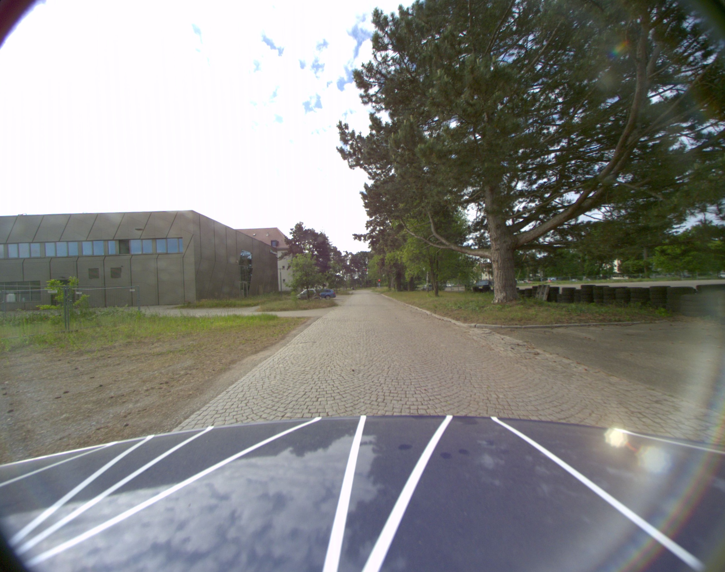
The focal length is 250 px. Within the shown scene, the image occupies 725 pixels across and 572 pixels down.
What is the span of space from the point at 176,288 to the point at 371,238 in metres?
25.3

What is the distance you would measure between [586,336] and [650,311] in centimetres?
695

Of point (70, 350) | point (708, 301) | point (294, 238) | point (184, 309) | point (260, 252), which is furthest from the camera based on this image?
point (294, 238)

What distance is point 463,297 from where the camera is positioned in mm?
21289

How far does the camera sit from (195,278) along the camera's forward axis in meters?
26.7

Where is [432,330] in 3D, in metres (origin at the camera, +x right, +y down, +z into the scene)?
(2.53, 1.51, 9.33)

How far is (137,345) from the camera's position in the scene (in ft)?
26.4

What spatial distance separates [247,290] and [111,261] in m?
15.3

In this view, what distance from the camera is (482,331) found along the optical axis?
848cm

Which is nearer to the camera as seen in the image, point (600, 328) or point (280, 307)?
point (600, 328)

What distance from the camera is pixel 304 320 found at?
13.7 meters

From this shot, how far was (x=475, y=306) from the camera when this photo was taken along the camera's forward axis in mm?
13082

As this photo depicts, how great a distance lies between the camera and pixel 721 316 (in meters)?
7.51

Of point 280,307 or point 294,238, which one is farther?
point 294,238

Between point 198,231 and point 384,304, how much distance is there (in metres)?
21.9

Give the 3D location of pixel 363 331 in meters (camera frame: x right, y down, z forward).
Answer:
(-0.03, 1.57, 9.46)

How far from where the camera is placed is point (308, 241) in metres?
60.1

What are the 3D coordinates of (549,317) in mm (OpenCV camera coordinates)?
(6690, 1031, 9184)

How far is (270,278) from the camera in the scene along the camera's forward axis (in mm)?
48521

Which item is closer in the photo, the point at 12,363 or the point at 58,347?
the point at 12,363

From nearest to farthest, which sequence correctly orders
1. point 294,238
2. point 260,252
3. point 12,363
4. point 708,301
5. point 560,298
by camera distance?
point 12,363, point 708,301, point 560,298, point 260,252, point 294,238

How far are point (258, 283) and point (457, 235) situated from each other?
1360 inches

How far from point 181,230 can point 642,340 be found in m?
33.7
